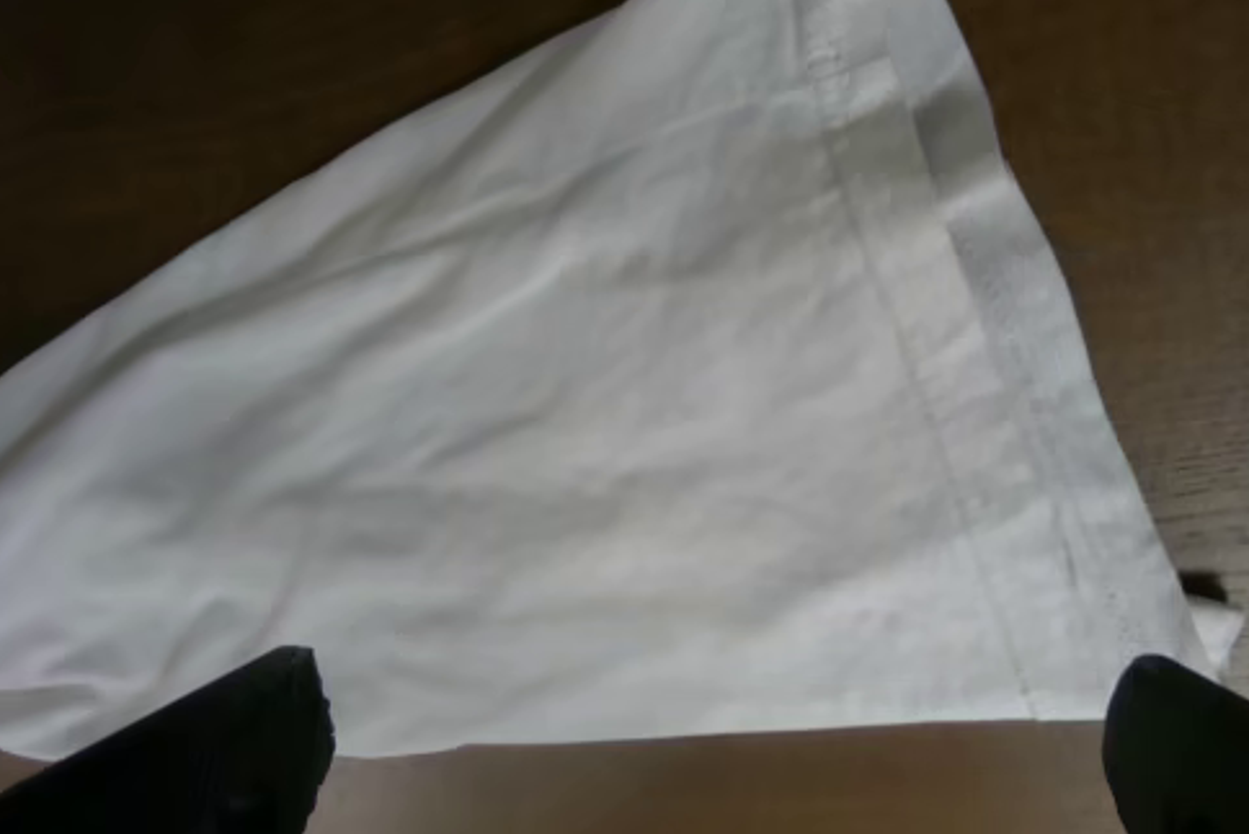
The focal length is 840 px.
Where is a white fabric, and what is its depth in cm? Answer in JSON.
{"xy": [566, 427], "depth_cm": 24.7}
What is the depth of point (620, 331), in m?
0.237
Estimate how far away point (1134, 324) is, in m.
0.208
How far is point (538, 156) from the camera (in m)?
0.232
